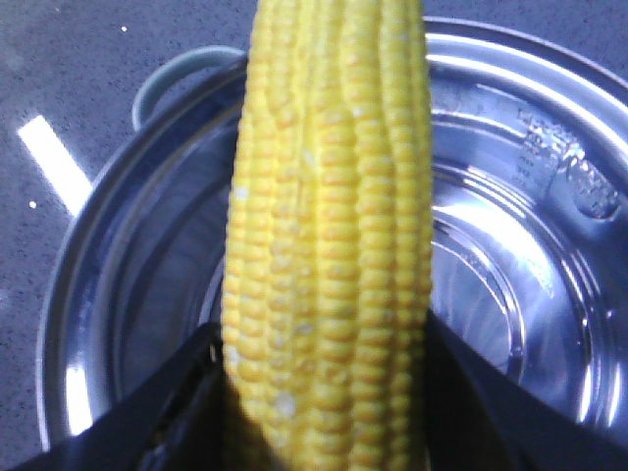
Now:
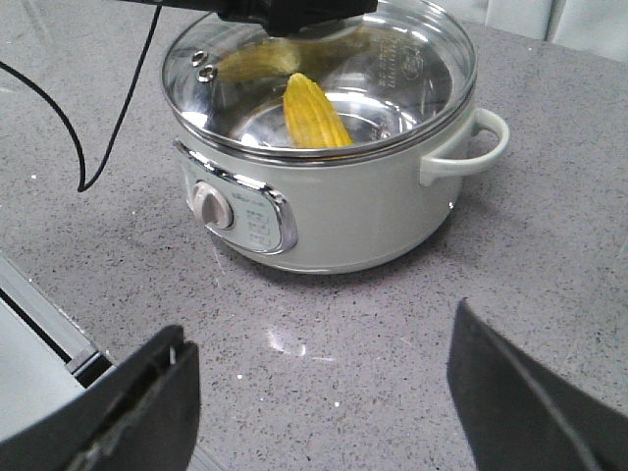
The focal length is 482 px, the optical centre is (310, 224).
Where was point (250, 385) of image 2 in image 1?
out of view
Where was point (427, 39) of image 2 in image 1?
out of view
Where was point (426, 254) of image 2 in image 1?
out of view
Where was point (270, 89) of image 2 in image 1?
hidden
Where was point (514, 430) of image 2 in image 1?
on the gripper
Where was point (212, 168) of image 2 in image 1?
out of view
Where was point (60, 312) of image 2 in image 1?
out of view
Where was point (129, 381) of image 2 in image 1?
on the gripper
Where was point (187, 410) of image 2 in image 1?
on the gripper
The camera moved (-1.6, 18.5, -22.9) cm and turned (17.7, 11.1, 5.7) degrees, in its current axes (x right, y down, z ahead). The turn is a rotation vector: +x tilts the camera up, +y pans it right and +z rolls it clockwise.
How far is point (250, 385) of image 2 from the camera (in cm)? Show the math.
In image 1: out of view, so can't triangulate
Depth ≈ 35.2 cm
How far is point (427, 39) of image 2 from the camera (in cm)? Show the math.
In image 1: out of view, so can't triangulate
Depth ≈ 41.4 cm
